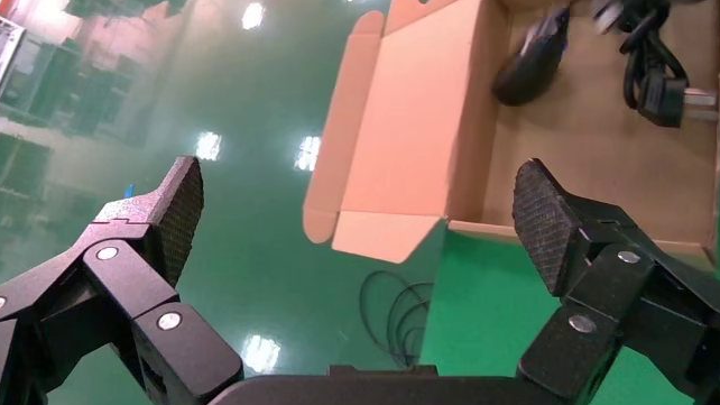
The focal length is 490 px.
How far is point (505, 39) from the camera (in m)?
0.49
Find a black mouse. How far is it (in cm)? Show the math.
Position in the image: (525, 72)
Endpoints: (506, 104), (570, 14)
Size in the image = sqrt((570 - 506)**2 + (104 - 14)**2) = 110 px
Real size ~ 9.4 cm
Distance = focal length * real size / size in the image = 490 * 9.4 / 110 = 41.9 cm
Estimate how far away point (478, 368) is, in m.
0.41
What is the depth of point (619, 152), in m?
0.39
